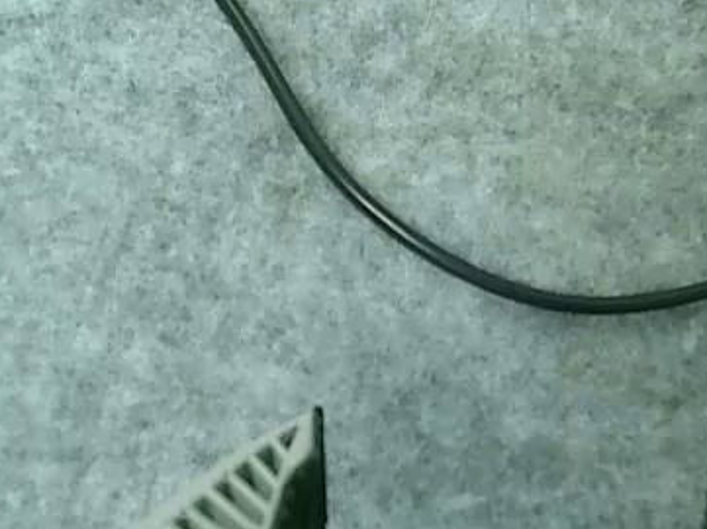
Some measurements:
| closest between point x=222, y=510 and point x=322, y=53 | point x=222, y=510 |
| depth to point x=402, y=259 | 17.1 cm |
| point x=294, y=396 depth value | 16.7 cm |
